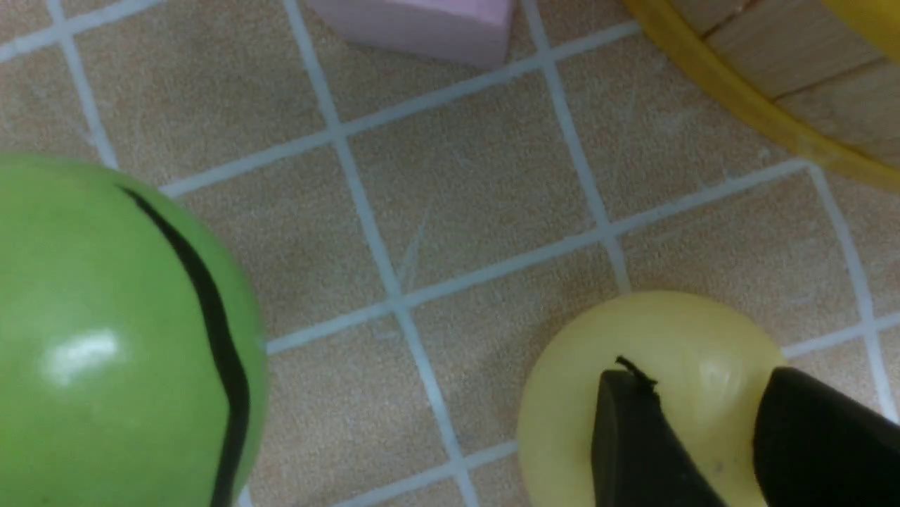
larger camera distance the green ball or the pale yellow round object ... The pale yellow round object
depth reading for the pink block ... 11 cm
